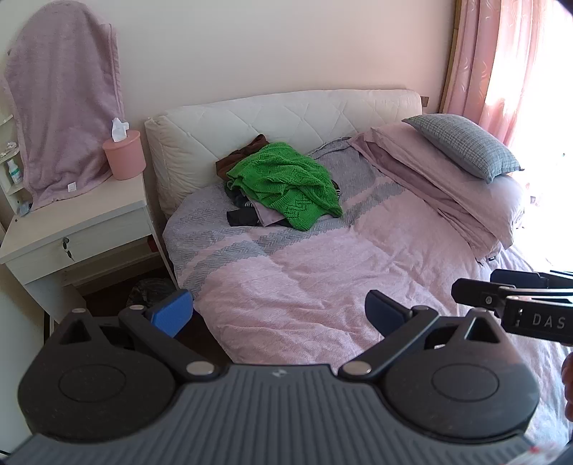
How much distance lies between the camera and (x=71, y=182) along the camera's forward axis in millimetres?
606

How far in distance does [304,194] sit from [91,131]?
0.65 metres

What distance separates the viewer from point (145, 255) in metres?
1.05

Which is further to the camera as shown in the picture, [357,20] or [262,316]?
[357,20]

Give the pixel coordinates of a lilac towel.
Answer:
(64, 100)

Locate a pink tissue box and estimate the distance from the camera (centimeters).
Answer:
(124, 154), 61.2 centimeters

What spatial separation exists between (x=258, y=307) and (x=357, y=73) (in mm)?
1164

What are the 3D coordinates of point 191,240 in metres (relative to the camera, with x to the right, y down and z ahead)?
(-0.220, 0.035, 0.649)

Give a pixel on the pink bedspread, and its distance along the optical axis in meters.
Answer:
(322, 286), 0.620 meters

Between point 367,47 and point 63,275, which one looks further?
point 367,47

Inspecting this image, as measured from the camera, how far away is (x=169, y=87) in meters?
0.72

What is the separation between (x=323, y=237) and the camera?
739 mm

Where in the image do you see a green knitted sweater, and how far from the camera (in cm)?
[287, 184], 69.7 cm

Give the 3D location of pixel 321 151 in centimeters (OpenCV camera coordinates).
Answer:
(17.7, -30.8, 104.9)

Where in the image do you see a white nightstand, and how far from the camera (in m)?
(75,229), 0.533 m

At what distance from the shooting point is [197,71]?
737 millimetres

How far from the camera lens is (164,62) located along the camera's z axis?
659 millimetres

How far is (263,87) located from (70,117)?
0.68 meters

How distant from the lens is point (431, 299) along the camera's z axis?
0.59 meters

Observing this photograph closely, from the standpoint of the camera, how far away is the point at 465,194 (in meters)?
0.73

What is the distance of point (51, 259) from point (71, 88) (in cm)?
47.8

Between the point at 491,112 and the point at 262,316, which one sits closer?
the point at 262,316
